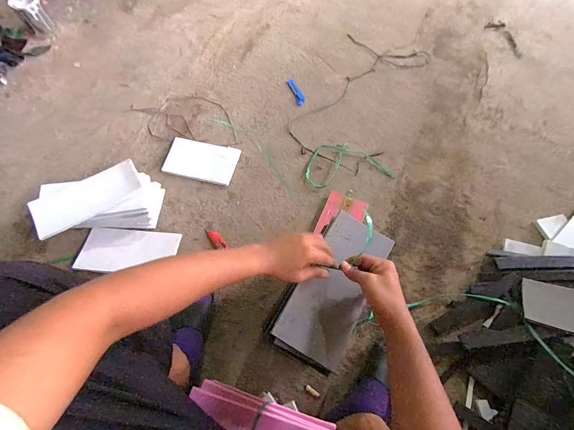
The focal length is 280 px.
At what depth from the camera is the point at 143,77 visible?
1092 millimetres

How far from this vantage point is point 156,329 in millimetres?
580

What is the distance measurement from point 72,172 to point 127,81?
407 mm

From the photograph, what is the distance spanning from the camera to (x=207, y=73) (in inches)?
43.47

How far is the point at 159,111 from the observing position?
1.034 meters

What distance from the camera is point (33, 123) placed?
1.012 metres

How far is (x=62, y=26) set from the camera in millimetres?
1145

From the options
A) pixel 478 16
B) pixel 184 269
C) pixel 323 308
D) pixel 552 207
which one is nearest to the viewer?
pixel 184 269

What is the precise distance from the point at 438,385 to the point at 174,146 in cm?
94.9

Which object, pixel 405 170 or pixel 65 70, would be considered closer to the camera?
pixel 405 170

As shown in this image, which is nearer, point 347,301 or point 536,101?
point 347,301

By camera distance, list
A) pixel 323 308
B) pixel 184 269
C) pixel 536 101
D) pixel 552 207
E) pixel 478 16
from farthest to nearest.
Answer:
pixel 478 16 > pixel 536 101 > pixel 552 207 > pixel 323 308 > pixel 184 269

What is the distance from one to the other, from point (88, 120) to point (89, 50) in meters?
0.327

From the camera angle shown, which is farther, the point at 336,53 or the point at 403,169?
the point at 336,53

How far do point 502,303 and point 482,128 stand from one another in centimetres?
60.8

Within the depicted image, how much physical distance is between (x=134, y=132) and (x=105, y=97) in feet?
0.655

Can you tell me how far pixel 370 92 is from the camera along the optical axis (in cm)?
106.7

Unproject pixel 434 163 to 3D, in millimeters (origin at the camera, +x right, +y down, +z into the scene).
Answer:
(499, -176, 962)

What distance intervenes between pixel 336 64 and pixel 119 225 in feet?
3.146

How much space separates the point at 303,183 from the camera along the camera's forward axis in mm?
928

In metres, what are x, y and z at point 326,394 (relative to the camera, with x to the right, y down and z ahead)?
(0.096, 0.437, 0.690)

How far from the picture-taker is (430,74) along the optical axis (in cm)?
108.8

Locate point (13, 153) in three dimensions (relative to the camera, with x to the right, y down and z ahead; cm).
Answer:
(-91.2, -20.5, 94.6)
